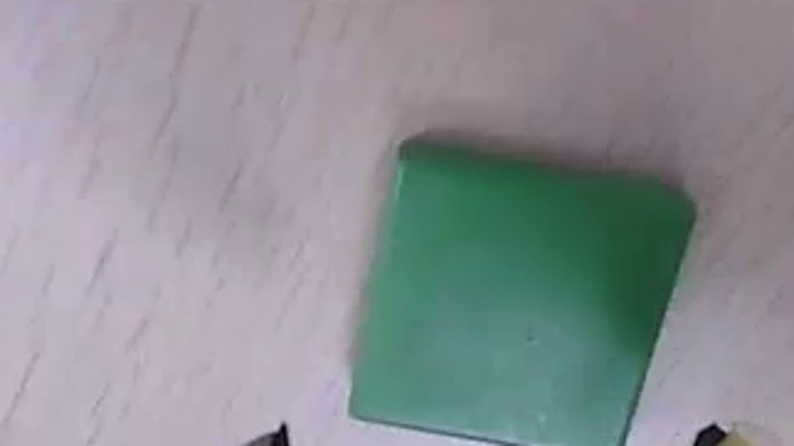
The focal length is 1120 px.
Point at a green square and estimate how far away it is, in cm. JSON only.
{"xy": [521, 279], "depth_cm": 13.6}
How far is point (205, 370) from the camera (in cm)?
14.7
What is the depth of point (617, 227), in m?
0.13
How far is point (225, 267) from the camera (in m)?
0.14
